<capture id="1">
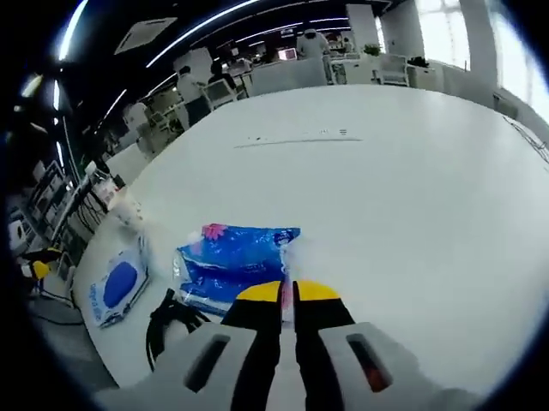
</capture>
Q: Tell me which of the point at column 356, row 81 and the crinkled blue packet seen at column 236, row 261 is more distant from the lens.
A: The point at column 356, row 81
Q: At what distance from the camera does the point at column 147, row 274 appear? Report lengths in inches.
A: 7.5 in
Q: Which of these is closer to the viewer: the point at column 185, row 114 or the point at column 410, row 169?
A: The point at column 410, row 169
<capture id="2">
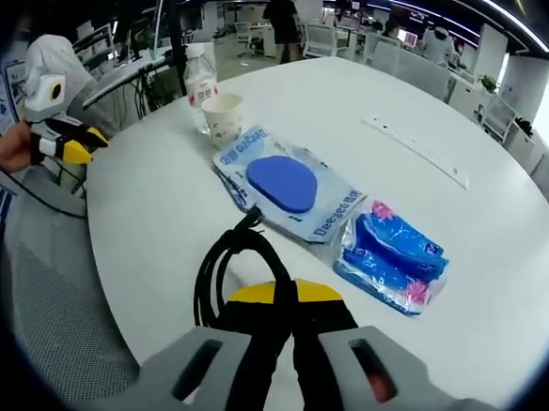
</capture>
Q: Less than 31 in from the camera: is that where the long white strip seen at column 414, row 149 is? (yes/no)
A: Yes
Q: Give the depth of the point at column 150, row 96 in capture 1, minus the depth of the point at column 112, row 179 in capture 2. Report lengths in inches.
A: 129.5 in
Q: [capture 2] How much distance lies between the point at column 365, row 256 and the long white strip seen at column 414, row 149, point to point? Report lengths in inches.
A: 11.2 in
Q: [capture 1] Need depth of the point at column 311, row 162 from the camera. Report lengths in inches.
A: 11.9 in
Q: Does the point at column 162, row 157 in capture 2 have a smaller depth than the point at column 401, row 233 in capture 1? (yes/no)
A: No
